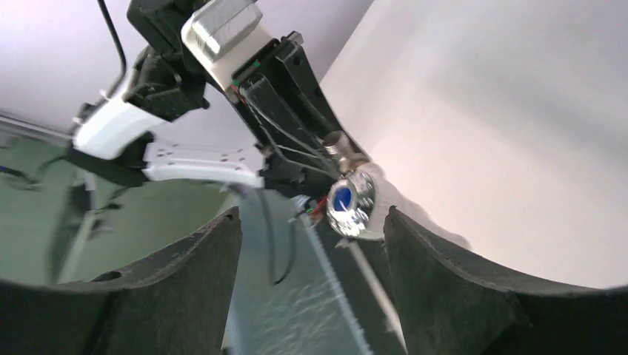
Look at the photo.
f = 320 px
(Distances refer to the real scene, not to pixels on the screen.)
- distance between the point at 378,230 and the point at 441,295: 8.6 cm.
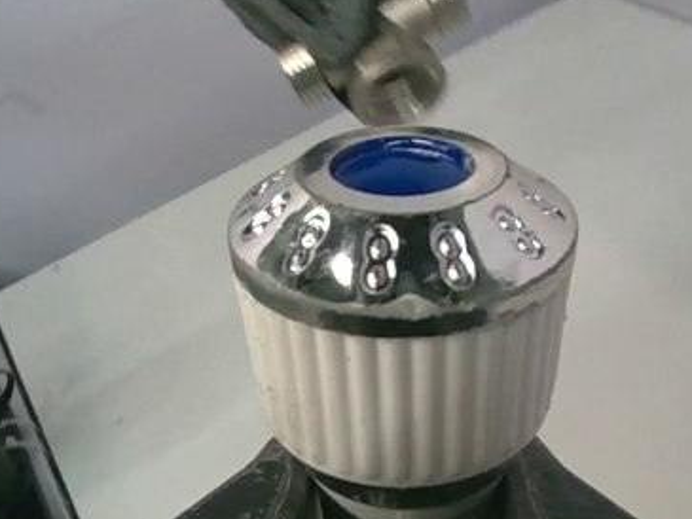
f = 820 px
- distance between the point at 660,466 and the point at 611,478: 2.9 cm.
